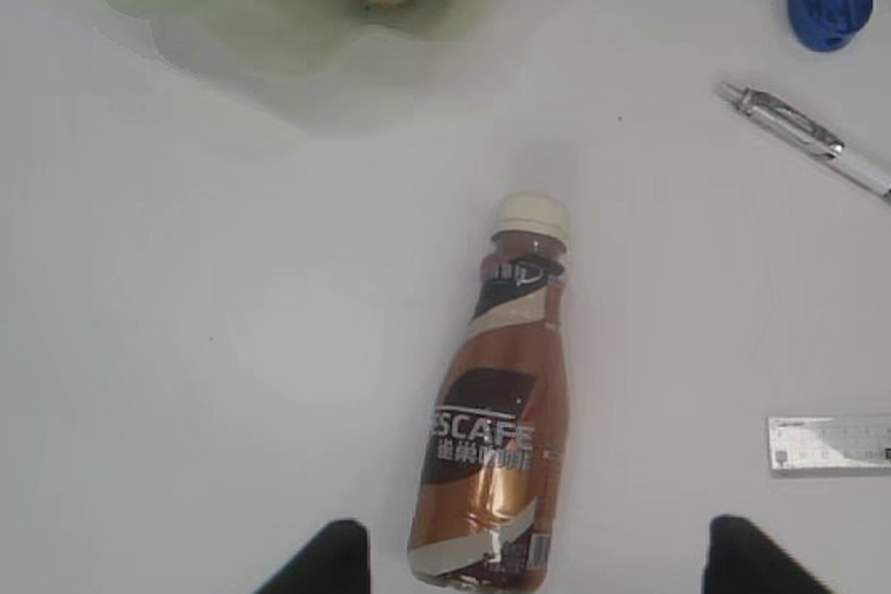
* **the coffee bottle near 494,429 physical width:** 5 centimeters
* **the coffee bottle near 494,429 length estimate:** 16 centimeters
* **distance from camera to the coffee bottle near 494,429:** 32 centimeters
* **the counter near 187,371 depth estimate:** 37 centimeters
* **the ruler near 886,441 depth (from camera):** 38 centimeters
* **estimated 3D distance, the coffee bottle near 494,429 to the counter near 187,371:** 15 centimeters
